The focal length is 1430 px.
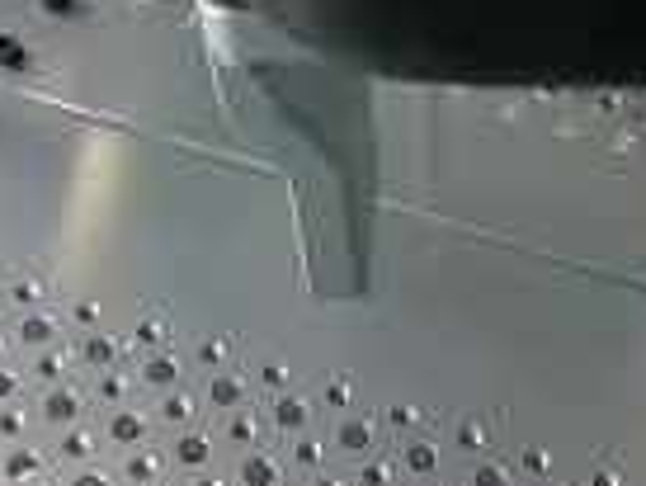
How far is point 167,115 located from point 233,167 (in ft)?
0.11

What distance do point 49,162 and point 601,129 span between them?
0.591 ft

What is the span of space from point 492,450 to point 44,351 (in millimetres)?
132

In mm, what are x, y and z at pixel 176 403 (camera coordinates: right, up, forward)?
(-41, -45, 415)

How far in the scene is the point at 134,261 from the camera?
17.67 inches

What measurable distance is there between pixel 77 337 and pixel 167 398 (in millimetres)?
35

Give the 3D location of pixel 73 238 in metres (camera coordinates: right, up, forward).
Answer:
(-0.076, 0.002, 0.455)

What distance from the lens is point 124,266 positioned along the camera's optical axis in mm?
447

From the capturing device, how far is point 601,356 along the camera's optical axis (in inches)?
16.44

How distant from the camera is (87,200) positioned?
464mm

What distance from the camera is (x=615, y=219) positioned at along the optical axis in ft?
1.47

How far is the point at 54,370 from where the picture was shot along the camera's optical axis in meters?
0.42

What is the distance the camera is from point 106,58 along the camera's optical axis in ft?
1.65

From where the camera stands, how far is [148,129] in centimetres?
48.2

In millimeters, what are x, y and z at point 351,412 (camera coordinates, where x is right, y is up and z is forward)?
(8, -48, 411)

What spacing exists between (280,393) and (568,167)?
0.406ft

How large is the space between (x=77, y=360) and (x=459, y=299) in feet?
0.37

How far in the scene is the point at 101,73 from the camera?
19.67 inches
